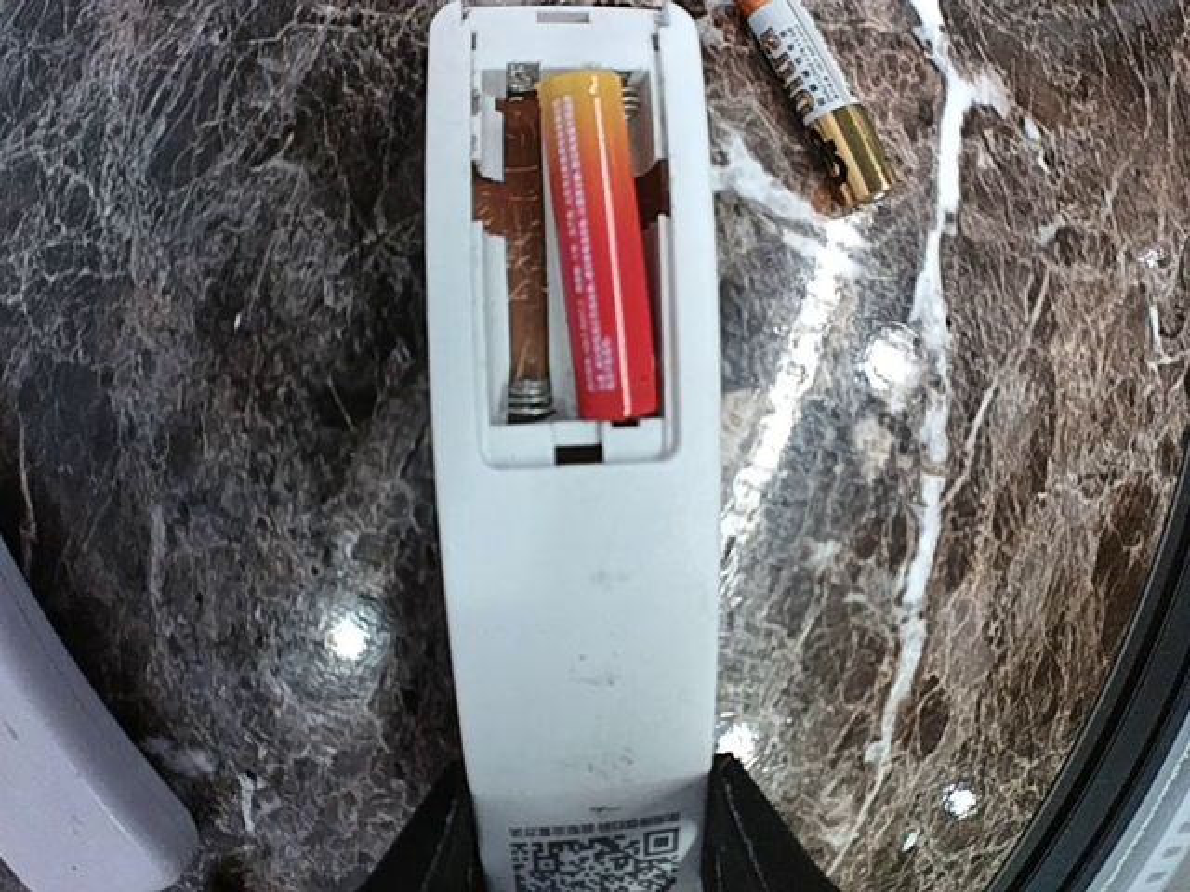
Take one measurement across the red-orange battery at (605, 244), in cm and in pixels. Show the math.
Real span ≈ 1.0 cm
Edge pixels: (560, 251), (643, 240)
Apparent span = √((643 − 560)² + (251 − 240)²) = 84 px
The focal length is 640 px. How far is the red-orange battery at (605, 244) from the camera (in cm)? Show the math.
Depth = focal length × real span / apparent span = 640 × 1.0 / 84 = 7.6 cm
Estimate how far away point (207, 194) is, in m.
0.087
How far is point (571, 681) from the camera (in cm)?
7.8
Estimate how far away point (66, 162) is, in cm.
8.3
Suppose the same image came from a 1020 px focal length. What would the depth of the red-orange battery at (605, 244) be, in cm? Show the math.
Depth = focal length × real span / apparent span = 1020 × 1.0 / 84 = 12.1 cm
